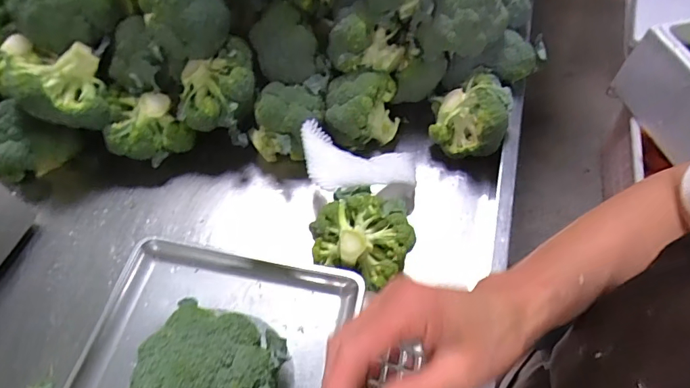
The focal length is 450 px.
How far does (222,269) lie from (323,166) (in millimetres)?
179

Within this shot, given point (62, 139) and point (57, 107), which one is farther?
point (62, 139)

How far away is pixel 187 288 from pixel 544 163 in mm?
1493

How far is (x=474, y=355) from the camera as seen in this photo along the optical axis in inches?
9.61

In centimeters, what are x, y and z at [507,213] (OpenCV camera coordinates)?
(21.0, 2.6, 58.3)

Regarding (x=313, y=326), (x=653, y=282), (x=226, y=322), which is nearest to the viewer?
(x=653, y=282)

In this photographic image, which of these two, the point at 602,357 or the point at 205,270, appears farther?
the point at 205,270

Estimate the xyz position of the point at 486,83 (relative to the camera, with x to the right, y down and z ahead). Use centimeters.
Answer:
(19.1, -15.0, 61.2)

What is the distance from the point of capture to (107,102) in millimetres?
606

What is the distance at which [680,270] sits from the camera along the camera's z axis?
0.255 meters

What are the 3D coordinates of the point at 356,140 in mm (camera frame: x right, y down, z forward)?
(16, -76, 650)

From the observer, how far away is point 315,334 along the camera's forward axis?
433mm

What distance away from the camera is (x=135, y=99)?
24.94 inches

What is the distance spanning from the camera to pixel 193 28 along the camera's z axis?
557mm

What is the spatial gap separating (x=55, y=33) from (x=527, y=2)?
705mm

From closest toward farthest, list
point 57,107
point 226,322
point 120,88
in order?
point 226,322, point 57,107, point 120,88

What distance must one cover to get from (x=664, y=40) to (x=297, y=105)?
1166 millimetres

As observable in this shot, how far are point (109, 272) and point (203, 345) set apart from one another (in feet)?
1.019

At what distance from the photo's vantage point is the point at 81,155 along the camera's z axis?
0.672 meters

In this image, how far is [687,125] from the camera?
1.200 metres

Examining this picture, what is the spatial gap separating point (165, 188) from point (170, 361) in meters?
0.376

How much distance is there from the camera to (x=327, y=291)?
45.0 centimetres

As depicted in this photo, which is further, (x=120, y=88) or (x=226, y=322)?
(x=120, y=88)
